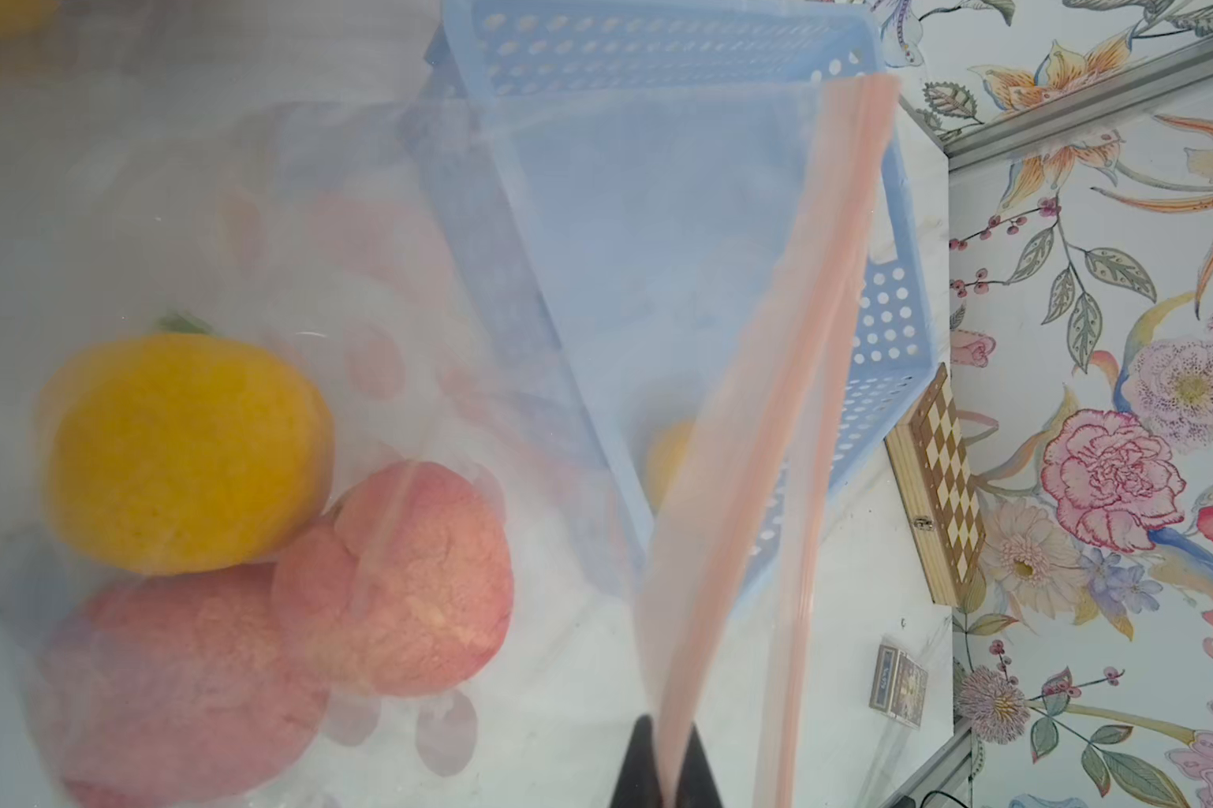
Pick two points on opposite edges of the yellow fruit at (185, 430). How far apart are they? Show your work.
Actual size: about 6.0 cm
Edges: (177, 334), (197, 571)
Apparent size = sqrt((197 - 177)^2 + (571 - 334)^2) = 238 px
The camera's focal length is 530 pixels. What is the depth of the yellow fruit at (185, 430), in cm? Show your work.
Distance = focal length * actual size / apparent size = 530 * 6.0 / 238 = 13.4 cm
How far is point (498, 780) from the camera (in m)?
0.252
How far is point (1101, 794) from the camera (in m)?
0.625
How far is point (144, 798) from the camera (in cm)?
15.7
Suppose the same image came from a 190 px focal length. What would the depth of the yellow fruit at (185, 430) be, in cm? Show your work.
Distance = focal length * actual size / apparent size = 190 * 6.0 / 238 = 4.8 cm
